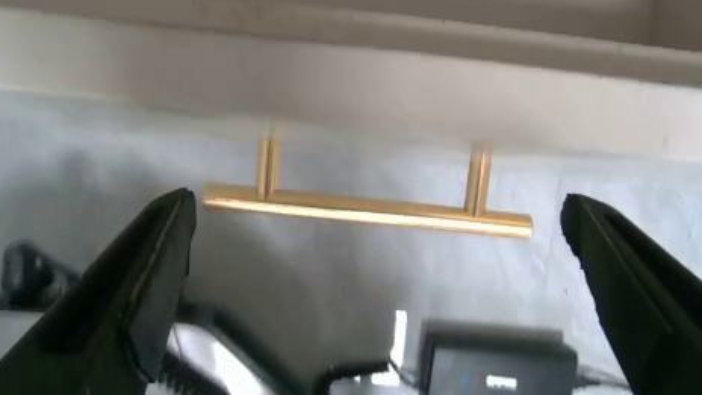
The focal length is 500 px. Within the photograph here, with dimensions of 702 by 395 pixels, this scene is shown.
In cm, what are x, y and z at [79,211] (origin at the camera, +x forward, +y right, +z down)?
(66.5, -37.1, 1.9)

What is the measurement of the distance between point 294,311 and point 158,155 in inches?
11.19

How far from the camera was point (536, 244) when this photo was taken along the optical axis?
692mm

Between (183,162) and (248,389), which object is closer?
(248,389)

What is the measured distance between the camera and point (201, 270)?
0.673 m

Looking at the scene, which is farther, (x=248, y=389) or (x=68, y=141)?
(x=68, y=141)

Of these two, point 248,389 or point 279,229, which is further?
point 279,229

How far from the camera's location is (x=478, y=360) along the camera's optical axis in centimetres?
67.9

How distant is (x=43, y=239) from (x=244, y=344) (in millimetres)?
405

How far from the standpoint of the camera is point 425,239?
683mm

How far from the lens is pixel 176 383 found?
1.335 feet

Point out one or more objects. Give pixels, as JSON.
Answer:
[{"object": "handle", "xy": [366, 212]}]

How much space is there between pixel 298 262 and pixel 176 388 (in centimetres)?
28.8

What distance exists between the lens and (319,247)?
673mm

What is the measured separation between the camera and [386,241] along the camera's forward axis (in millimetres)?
677

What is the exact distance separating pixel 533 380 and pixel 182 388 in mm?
499

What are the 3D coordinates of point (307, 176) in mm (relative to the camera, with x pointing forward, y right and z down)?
(669, -59, -28)

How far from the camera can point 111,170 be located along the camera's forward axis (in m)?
0.667
